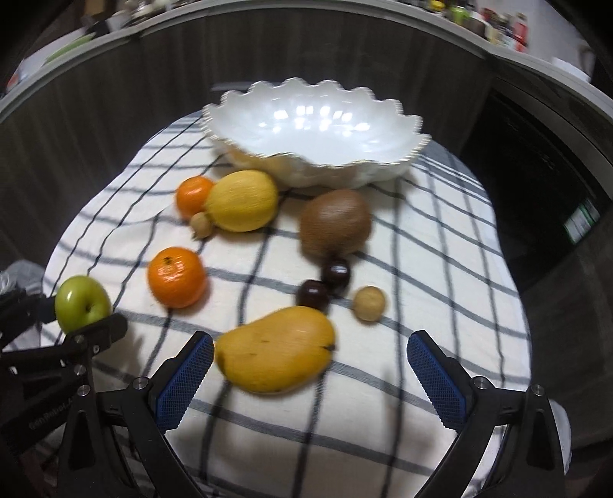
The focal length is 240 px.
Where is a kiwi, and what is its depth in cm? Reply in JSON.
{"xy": [335, 222], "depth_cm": 17.4}
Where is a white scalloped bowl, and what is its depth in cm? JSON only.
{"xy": [322, 133], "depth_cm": 32.4}
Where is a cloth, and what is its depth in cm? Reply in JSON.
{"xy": [363, 431], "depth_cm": 12.7}
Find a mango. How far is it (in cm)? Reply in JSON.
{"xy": [275, 353], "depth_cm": 12.2}
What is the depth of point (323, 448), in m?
0.12
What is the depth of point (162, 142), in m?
0.30
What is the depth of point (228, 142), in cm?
18.0
